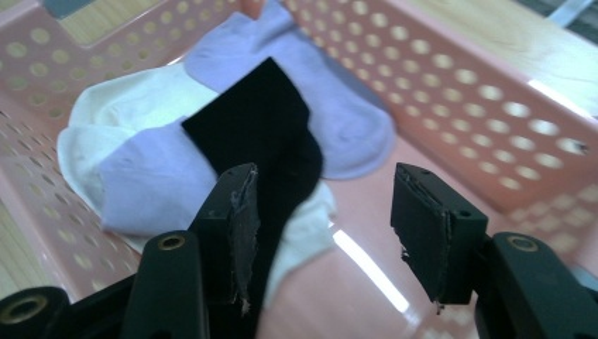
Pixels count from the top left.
<question>Give the depth of the spot at (271, 273) relative to the camera. (Unit: m) Digits only.</question>
<answer>0.182</answer>
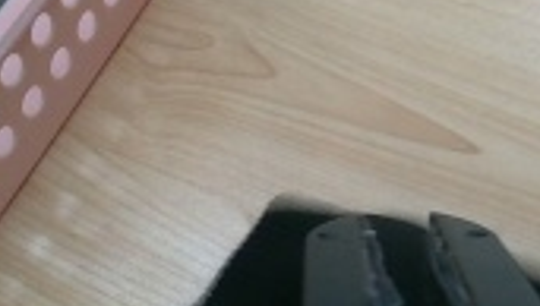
<question>Give the depth of the spot at (292, 64) relative to the camera. (Unit: m) Digits only.</question>
<answer>0.238</answer>
